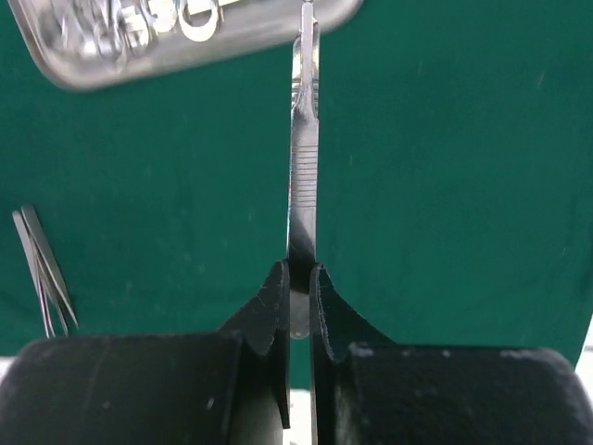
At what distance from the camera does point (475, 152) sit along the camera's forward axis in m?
0.239

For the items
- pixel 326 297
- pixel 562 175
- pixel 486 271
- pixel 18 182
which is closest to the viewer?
pixel 326 297

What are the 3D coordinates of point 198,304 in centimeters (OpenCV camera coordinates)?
(-9.6, 7.0, 33.2)

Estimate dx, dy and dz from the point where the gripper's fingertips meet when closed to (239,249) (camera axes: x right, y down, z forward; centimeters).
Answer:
(-5.2, 0.0, 15.4)

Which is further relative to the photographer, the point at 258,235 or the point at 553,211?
the point at 258,235

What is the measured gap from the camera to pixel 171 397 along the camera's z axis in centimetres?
3.1

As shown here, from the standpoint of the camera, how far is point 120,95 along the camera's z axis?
27.1 cm

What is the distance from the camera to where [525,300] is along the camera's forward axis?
0.271 m

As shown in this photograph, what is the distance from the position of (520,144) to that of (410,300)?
5.41 inches

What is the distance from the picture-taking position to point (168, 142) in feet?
0.914

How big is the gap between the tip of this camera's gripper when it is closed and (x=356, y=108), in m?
0.141

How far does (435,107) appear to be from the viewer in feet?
0.767

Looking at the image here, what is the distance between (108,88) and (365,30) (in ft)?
0.627

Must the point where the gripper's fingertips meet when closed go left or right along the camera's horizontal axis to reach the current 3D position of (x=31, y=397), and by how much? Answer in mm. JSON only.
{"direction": "left", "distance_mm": 22}

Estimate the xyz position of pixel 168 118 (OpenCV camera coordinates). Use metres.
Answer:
(-0.101, -0.082, 0.271)

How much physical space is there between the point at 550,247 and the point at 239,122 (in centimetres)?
23.8

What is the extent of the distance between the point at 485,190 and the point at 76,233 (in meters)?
0.343

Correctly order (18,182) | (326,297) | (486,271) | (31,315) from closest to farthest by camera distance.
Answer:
(326,297)
(486,271)
(18,182)
(31,315)

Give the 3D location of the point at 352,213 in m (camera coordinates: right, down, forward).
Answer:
(0.036, -0.011, 0.272)

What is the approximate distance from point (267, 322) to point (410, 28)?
0.688 feet

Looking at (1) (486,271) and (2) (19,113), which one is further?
(2) (19,113)

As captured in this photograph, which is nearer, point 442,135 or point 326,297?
point 326,297

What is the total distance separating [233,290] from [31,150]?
0.208 m

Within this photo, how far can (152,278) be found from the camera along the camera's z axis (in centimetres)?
33.2

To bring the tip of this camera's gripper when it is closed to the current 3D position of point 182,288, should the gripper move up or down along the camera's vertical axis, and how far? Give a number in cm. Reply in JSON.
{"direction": "down", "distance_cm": 3.7}

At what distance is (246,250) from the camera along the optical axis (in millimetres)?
302

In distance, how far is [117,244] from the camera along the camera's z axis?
12.80 inches
